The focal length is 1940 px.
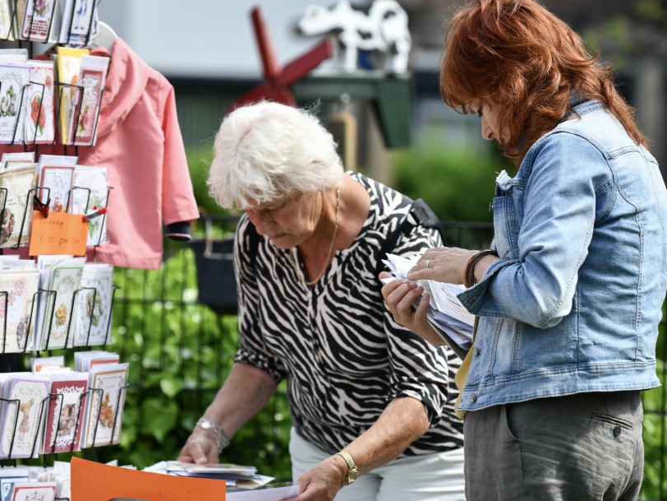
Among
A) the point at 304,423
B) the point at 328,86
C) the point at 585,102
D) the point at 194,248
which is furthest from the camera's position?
the point at 328,86

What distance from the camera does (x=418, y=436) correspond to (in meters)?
5.10

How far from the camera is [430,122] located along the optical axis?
3394 centimetres

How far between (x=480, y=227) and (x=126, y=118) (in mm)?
2540

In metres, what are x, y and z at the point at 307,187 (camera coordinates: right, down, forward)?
(-0.07, -0.17, 5.13)

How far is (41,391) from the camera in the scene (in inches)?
195

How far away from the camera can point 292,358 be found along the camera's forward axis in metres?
5.70

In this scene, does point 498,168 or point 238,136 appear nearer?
point 238,136

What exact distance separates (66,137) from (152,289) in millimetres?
4487

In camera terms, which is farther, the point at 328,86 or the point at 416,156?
the point at 416,156

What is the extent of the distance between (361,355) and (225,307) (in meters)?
2.94

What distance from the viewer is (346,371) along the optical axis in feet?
17.7

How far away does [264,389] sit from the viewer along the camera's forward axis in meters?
6.00

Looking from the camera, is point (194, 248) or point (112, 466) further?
point (194, 248)

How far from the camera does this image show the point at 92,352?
5280 mm

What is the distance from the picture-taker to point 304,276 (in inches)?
218

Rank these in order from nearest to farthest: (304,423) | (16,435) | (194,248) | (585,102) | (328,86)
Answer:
(585,102)
(16,435)
(304,423)
(194,248)
(328,86)

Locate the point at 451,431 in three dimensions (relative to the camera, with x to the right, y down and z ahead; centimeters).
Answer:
(33, 51, 551)

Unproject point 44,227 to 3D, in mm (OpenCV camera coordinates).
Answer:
(-745, -59, 5004)

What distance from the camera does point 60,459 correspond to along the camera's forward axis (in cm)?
804

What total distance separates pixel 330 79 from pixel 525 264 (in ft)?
27.3

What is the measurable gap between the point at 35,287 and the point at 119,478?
0.74 m

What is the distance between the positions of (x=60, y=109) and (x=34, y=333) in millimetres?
595
